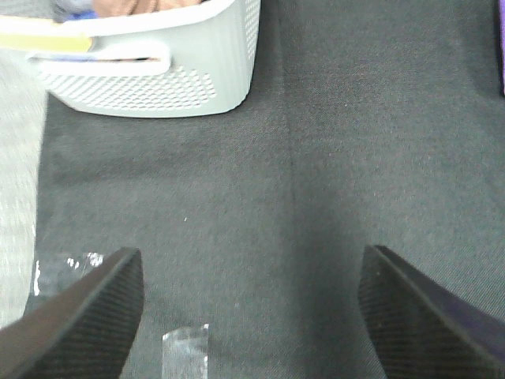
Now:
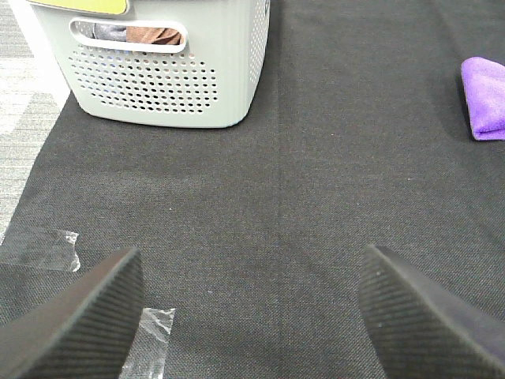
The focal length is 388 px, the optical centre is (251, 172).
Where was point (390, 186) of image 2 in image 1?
[409, 168]
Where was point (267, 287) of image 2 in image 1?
[290, 296]
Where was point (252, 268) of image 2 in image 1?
[273, 277]
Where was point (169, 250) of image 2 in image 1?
[192, 265]
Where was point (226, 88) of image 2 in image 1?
[223, 84]
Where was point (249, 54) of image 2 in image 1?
[244, 42]
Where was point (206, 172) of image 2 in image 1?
[214, 170]
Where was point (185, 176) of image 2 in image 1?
[193, 177]
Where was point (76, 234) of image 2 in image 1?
[101, 256]
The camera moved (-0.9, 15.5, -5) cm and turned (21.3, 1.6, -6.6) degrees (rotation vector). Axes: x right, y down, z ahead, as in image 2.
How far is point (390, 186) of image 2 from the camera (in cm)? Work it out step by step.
Same point in image 1: (409, 168)
Lens distortion: small
Without the rotation = (409, 168) rotated by (-21.3, -1.6, 6.6) degrees = (399, 337)
Parallax in y = 337 - 186 = 151 px
Pixels from centre = 337 - 172 = 165 px
Depth = (focal length * move down - pixels from centre * move ahead) / parallax = (388 * 15.5 - 165 * (-5)) / 151 = (6014 - (-825)) / 151 = 6839 / 151 = 45.3 cm
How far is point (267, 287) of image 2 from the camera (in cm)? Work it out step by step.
Same point in image 1: (290, 296)
Lens distortion: small
Without the rotation = (290, 296) rotated by (-21.3, -1.6, 6.6) degrees = (259, 490)
Parallax in y = 490 - 287 = 203 px
Pixels from centre = 490 - 172 = 318 px
Depth = (focal length * move down - pixels from centre * move ahead) / parallax = (388 * 15.5 - 318 * (-5)) / 203 = (6014 - (-1590)) / 203 = 7604 / 203 = 37.5 cm
